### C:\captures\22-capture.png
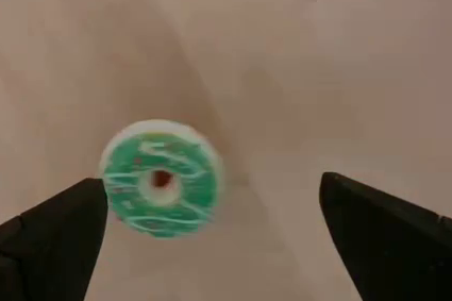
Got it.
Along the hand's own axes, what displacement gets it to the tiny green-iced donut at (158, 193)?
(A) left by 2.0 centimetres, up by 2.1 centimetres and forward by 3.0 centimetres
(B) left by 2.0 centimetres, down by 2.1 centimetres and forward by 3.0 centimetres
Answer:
(B) left by 2.0 centimetres, down by 2.1 centimetres and forward by 3.0 centimetres
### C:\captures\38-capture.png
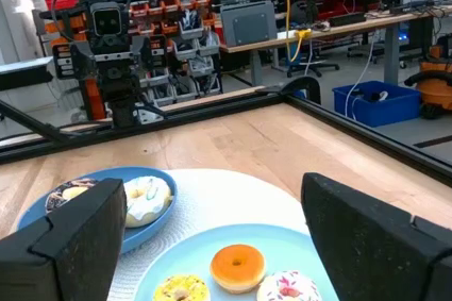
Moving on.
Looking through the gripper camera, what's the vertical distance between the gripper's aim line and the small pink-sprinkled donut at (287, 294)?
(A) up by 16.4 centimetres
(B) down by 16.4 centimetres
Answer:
(B) down by 16.4 centimetres
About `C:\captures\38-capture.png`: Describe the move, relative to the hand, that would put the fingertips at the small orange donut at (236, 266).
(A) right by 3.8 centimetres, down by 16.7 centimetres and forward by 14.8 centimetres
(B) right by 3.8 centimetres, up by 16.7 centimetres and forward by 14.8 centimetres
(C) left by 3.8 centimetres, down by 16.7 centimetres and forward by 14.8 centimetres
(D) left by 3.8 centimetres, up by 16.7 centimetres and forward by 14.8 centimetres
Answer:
(A) right by 3.8 centimetres, down by 16.7 centimetres and forward by 14.8 centimetres
